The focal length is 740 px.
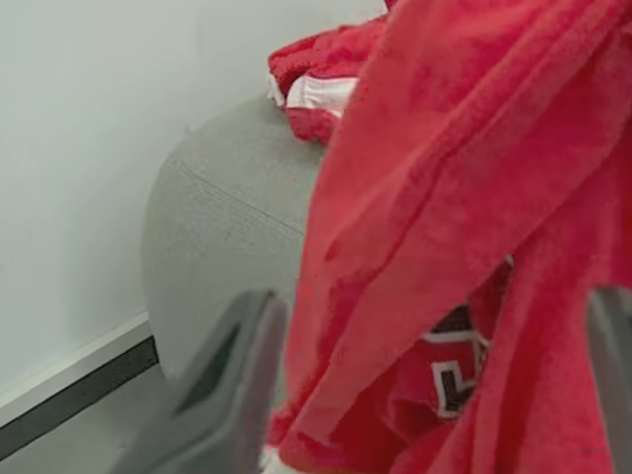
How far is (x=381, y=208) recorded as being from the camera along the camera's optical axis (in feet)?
0.459

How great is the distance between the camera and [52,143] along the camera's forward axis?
691mm

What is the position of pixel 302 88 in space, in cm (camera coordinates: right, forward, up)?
(-0.9, 52.9, 10.4)

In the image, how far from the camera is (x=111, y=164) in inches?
29.28

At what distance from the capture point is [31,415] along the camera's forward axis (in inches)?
30.81

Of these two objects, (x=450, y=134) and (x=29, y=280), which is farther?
(x=29, y=280)

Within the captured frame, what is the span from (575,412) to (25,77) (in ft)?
2.000

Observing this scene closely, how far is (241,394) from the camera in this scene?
3.37 inches

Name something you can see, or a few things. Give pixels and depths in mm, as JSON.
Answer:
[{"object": "clothing", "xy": [508, 68], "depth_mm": 122}]

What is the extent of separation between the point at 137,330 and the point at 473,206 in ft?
2.452

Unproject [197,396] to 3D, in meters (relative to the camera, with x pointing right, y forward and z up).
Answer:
(-0.013, 0.087, -0.018)

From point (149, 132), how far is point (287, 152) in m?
0.244

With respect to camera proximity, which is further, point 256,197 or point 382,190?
point 256,197

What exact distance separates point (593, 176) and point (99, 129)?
63.9 cm

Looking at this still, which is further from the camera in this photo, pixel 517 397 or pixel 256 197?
pixel 256 197

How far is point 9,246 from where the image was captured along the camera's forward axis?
2.305 feet

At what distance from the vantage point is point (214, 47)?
77.7cm

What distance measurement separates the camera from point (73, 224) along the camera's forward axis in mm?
740
